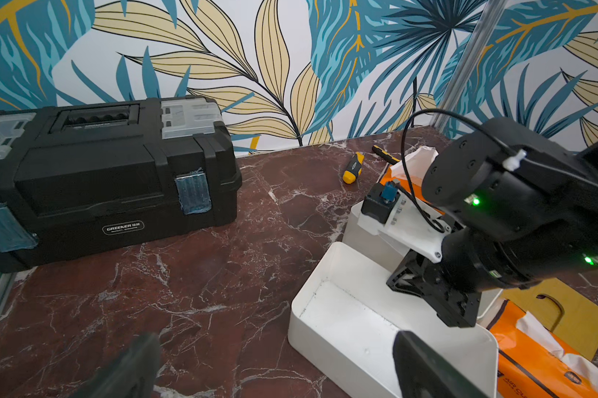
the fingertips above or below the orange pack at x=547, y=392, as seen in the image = above
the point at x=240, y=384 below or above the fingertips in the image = below
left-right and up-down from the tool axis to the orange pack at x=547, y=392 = right by 302 mm; down by 211 mm
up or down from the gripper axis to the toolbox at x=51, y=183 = down
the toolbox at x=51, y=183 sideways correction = left by 298 mm
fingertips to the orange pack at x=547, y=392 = 380 mm
